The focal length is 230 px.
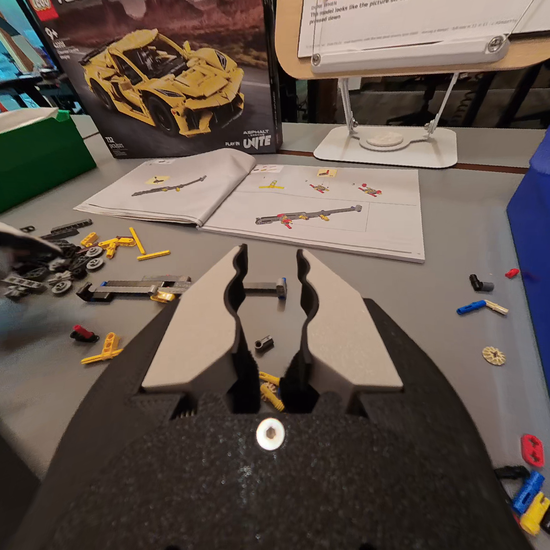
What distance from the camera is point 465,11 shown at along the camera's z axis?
24.2 centimetres

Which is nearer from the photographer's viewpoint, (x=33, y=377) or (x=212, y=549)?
(x=212, y=549)

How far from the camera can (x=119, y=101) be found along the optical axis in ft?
1.437

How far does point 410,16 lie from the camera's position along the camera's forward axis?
0.261 m

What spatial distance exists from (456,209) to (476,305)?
14.9cm

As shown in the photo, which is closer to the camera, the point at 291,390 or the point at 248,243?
the point at 291,390

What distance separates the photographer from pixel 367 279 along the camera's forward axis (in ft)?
0.741

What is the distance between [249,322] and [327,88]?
2613 mm

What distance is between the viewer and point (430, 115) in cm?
179.8

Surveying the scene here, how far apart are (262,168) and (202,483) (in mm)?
425

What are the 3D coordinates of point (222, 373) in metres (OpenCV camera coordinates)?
(-0.016, 0.029, 0.068)

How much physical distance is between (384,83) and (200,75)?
3.614m

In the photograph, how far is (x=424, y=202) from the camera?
0.295m

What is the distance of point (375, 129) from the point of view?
0.463 meters

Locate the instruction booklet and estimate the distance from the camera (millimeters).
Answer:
[267,202], 329 millimeters

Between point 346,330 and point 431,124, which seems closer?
point 346,330

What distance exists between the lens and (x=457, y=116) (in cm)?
175.3

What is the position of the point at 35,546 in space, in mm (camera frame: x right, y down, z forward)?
(-40, 46, 39)

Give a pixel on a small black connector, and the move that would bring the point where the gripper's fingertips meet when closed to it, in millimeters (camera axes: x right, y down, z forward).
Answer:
(264, 343), offset (-8, 70, 33)
